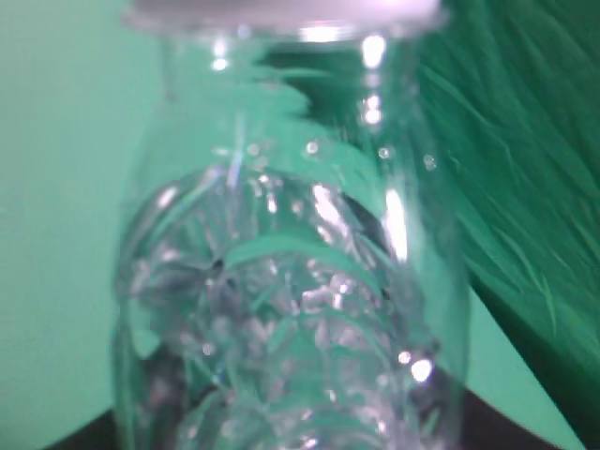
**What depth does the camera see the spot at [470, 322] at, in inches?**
15.4 inches

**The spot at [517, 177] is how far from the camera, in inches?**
15.4 inches

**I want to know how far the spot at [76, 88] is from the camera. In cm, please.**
30.6 centimetres

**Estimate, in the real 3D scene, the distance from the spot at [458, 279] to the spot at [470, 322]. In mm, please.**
39 millimetres

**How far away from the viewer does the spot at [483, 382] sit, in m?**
0.363 metres

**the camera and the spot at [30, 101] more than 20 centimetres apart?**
Yes

